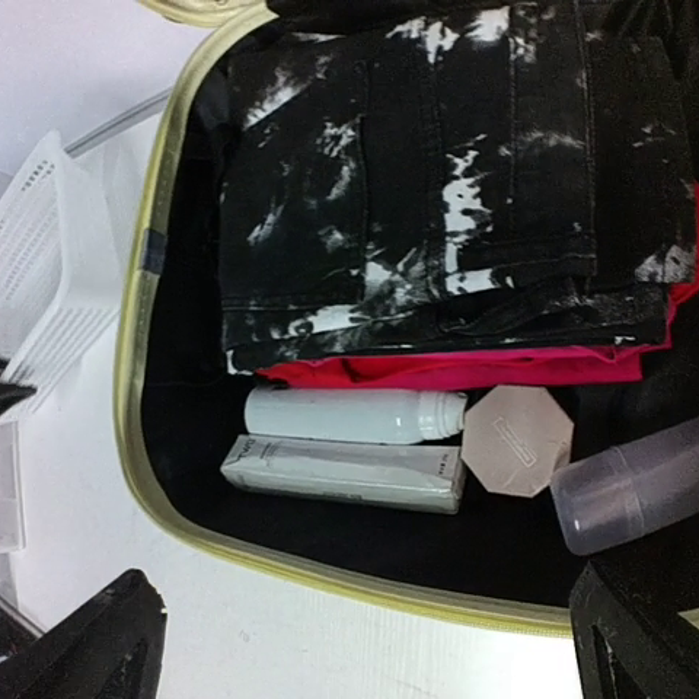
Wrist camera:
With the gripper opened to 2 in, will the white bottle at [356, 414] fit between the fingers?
Yep

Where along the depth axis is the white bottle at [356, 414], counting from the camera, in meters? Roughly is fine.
Roughly 0.31 m.

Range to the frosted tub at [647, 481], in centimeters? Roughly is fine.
It's about 21 cm away.

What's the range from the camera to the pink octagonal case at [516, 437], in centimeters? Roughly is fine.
27 cm from the camera.

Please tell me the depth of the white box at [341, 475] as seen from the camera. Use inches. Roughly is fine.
I'd say 12 in.

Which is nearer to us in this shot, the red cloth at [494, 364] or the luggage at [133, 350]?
The red cloth is closer to the camera.

